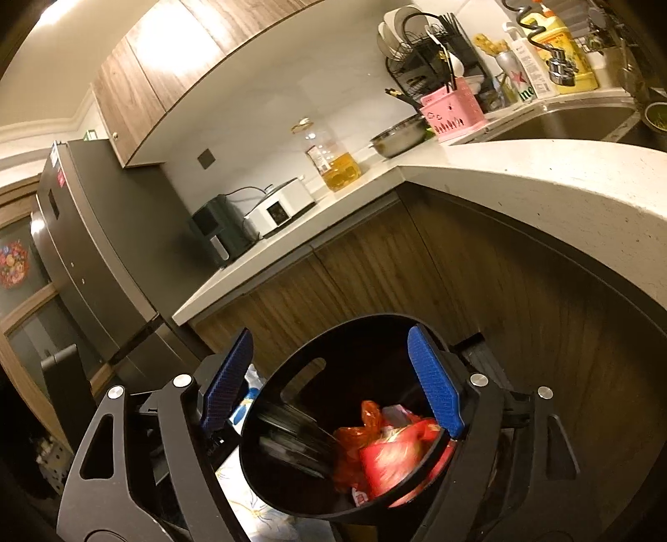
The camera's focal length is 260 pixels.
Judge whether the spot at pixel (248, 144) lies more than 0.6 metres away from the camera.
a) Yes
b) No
a
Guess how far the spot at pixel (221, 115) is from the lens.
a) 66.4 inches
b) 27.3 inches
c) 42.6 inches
c
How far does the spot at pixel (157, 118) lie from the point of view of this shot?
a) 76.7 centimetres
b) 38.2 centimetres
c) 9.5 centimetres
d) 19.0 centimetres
a
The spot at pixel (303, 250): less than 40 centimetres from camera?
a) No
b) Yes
a
